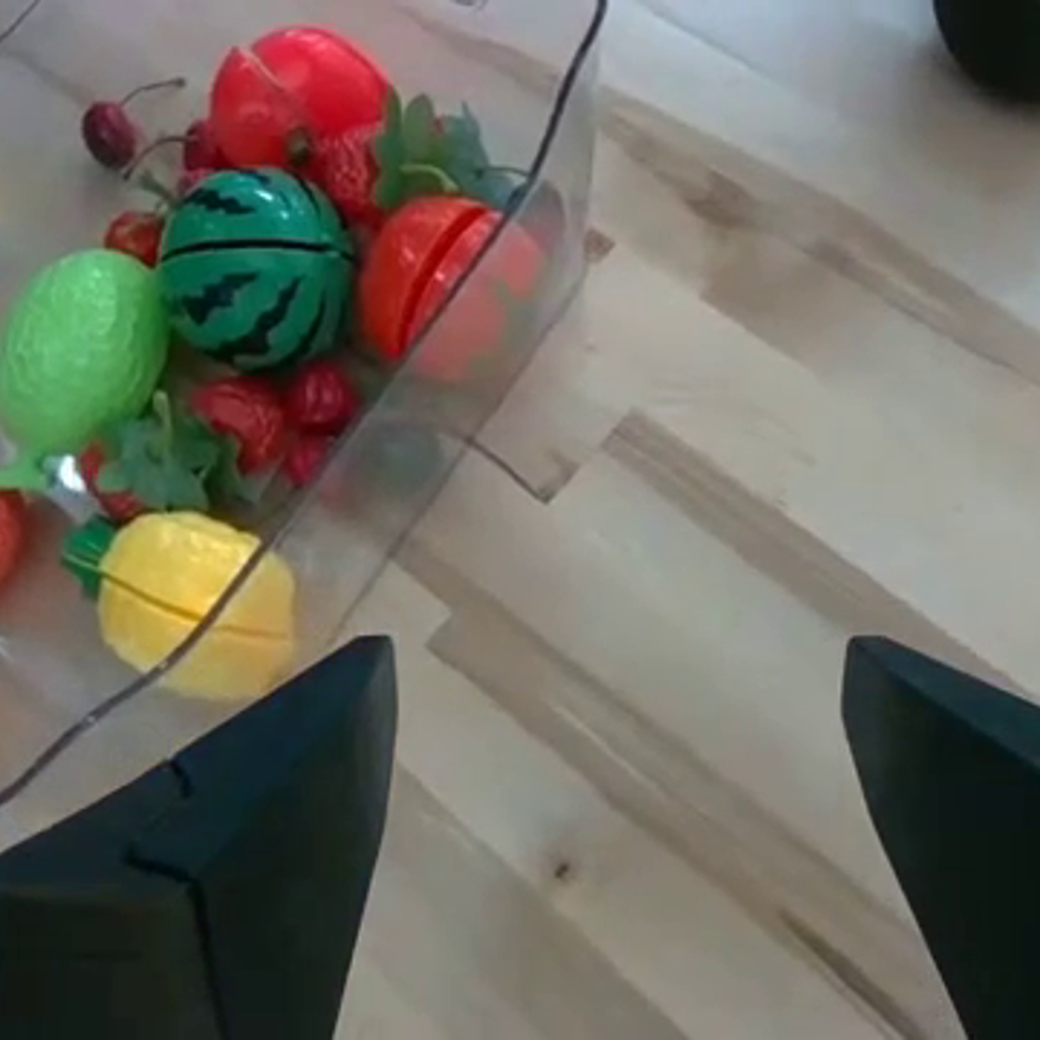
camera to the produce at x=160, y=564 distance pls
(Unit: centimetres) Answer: In camera coordinates, the produce at x=160, y=564 has a depth of 25.2 centimetres.
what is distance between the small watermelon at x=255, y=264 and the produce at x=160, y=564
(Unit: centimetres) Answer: The real-world distance between the small watermelon at x=255, y=264 and the produce at x=160, y=564 is approximately 9.0 centimetres.
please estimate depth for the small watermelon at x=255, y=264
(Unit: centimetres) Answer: The camera sees the small watermelon at x=255, y=264 at a depth of 27.2 centimetres.
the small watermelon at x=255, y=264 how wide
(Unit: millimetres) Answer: The real-world width of the small watermelon at x=255, y=264 is close to 57 millimetres.
